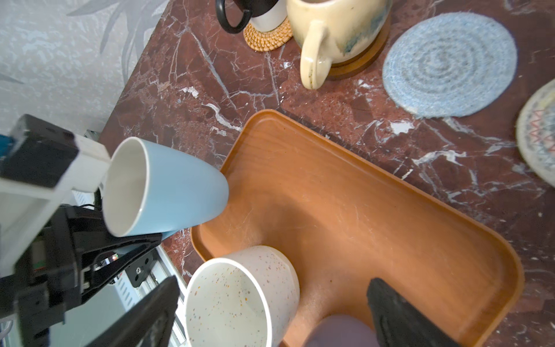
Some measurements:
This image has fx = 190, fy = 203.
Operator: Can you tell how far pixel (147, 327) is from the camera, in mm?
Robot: Approx. 72 mm.
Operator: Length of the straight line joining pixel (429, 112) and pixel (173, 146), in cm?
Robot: Approx. 38.1 cm.
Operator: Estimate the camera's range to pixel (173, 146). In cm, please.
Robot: Approx. 36.5 cm.
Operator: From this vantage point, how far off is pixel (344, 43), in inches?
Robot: Approx. 7.5 in.
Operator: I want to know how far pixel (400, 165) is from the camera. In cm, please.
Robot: Approx. 20.9 cm.
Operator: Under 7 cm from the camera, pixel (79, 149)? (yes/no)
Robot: No.
